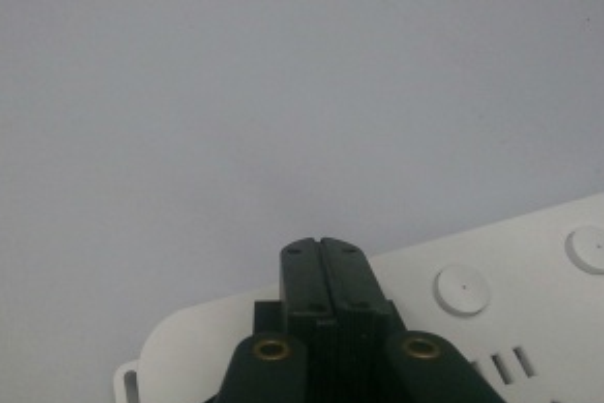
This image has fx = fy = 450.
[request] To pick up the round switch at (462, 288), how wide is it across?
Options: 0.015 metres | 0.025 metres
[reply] 0.015 metres
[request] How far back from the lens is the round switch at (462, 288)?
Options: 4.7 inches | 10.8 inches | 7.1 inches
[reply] 4.7 inches
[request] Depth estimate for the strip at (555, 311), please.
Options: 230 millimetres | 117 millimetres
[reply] 117 millimetres
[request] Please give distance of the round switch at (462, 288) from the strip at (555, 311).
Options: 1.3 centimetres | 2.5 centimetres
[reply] 2.5 centimetres
